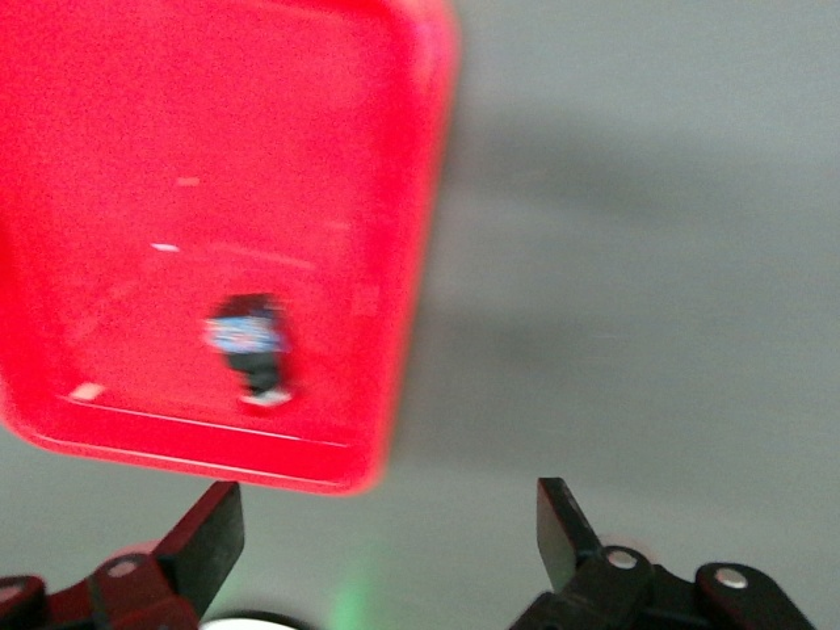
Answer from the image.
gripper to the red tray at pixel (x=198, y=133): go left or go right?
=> left
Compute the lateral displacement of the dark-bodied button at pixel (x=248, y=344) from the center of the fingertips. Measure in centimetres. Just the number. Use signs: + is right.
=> -9.4
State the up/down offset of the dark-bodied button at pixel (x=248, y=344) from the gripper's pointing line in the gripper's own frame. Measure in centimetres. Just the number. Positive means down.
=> -3.6
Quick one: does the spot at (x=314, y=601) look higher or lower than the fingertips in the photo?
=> lower
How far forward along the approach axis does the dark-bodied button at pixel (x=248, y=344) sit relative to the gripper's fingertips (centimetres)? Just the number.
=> 14.2
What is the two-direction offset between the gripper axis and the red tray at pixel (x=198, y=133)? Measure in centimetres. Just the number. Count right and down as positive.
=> -10.8, -15.1
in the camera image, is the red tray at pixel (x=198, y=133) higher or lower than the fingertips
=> higher
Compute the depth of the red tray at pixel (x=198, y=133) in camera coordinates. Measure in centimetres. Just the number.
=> 26.6
